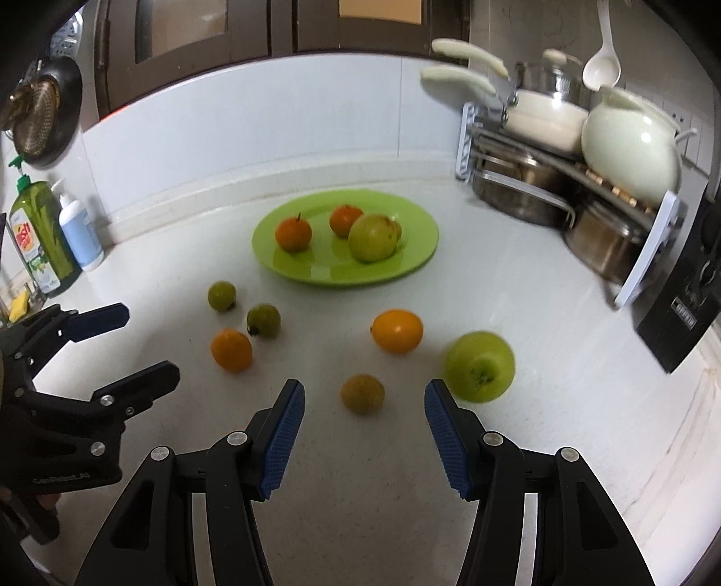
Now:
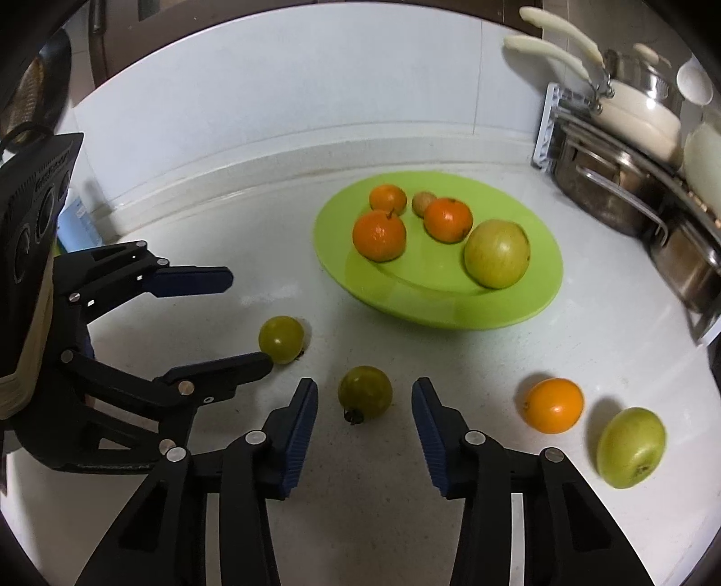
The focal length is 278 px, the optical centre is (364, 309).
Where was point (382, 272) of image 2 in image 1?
[297, 259]
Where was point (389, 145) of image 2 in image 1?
[324, 171]
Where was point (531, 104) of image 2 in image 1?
[451, 124]
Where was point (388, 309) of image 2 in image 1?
[288, 275]
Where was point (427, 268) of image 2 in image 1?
[327, 255]
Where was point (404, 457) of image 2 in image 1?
[287, 363]
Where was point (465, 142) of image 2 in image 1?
[389, 163]
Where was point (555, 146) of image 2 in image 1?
[475, 158]
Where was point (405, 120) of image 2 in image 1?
[338, 150]
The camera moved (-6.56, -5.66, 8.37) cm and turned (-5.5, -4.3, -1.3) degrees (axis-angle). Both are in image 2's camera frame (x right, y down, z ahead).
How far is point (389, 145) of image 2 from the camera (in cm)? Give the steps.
In image 1: (324, 171)
Lens distortion: too large to triangulate
Estimated depth ~ 33.2 cm
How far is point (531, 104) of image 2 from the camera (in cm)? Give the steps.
In image 1: (451, 124)
Lens distortion: too large to triangulate
Estimated depth ~ 30.1 cm
